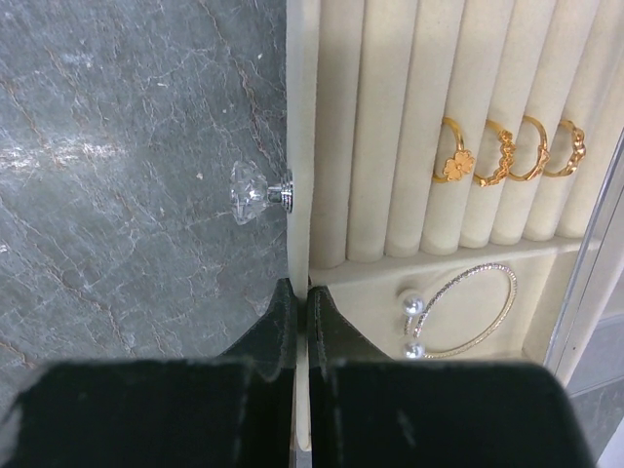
the spot at pixel 561,149 camera range ... 7.5 inches.
the spot at pixel 125,252 depth ... 7.7 inches.
distance the spot at pixel 345,139 to the spot at pixel 537,191 ... 4.6 inches.
sensor-to-spot at pixel 537,191 distance ... 8.0 inches.
the spot at pixel 345,139 distance from viewpoint ... 6.2 inches.
shallower of the spot at pixel 181,60 and the spot at pixel 514,291 ... The spot at pixel 181,60.
viewer distance to the spot at pixel 73,58 ... 6.0 inches.
